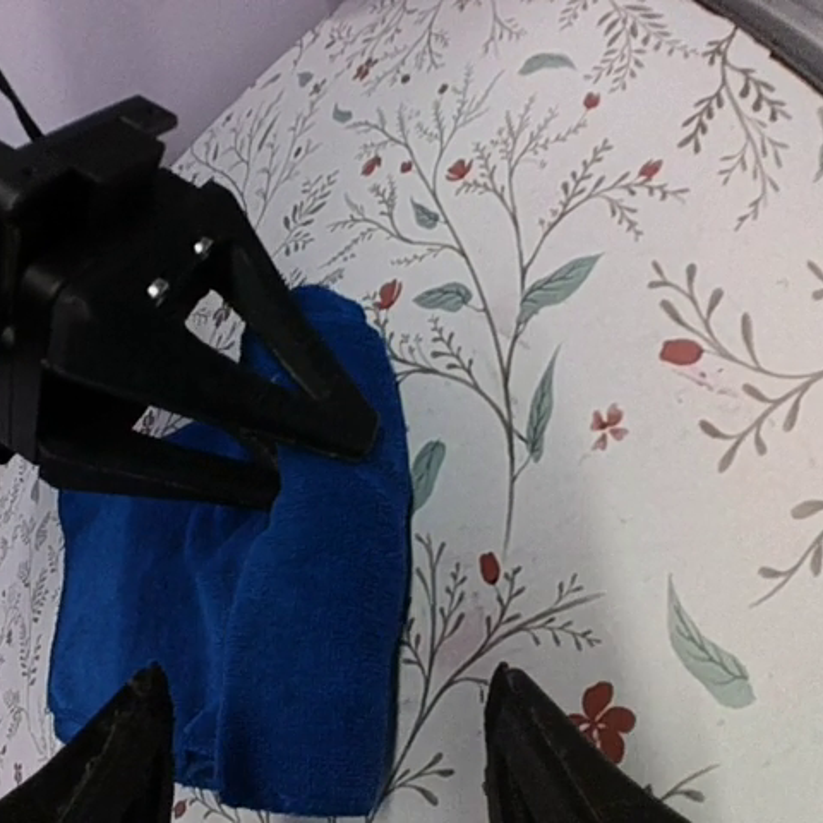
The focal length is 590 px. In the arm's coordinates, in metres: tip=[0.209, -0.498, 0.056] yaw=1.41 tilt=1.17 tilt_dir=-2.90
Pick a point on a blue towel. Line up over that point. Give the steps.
Blue towel: pixel (270, 612)
Going straight down, the gripper lands at: (474, 701)
Error right in the picture ≈ -0.030 m
Error up in the picture ≈ 0.022 m
Picture right, in the arm's axes = (cos(yaw), sin(yaw)) = (cos(1.41), sin(1.41)) = (0.160, 0.987)
Picture up, in the arm's axes = (-sin(yaw), cos(yaw)) = (-0.987, 0.160)
Move = error right × picture right + error up × picture up = -0.030 × (0.160, 0.987) + 0.022 × (-0.987, 0.160) = (-0.027, -0.026) m
Goal = tip + move = (0.209, -0.498) + (-0.027, -0.026) = (0.182, -0.524) m
Distance to move = √((-0.027)² + (-0.026)²) = 0.037 m
Lined up before the move (within 0.02 m)? 0.037 ≥ 0.02, so no
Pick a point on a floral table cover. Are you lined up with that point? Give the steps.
Floral table cover: pixel (600, 223)
Going straight down, the gripper lands at: (474, 701)
Error right in the picture ≈ 0.062 m
Error up in the picture ≈ 0.117 m
Picture right, in the arm's axes = (cos(yaw), sin(yaw)) = (cos(1.41), sin(1.41)) = (0.160, 0.987)
Picture up, in the arm's axes = (-sin(yaw), cos(yaw)) = (-0.987, 0.160)
Move = error right × picture right + error up × picture up = 0.062 × (0.160, 0.987) + 0.117 × (-0.987, 0.160) = (-0.106, 0.080) m
Goal = tip + move = (0.209, -0.498) + (-0.106, 0.080) = (0.103, -0.418) m
Distance to move = √((-0.106)² + 0.080²) = 0.133 m
Lined up (within 0.02 m)? 0.133 ≥ 0.02, so no
